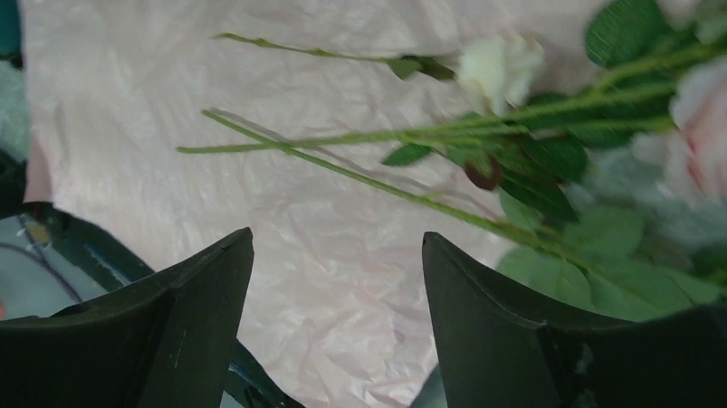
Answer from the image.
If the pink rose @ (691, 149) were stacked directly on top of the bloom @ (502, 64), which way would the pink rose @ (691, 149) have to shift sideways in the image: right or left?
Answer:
left
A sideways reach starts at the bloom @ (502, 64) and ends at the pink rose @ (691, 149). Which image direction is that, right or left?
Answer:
right
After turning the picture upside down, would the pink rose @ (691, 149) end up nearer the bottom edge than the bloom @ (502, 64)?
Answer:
no
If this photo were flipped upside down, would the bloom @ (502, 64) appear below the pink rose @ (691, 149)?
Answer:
yes
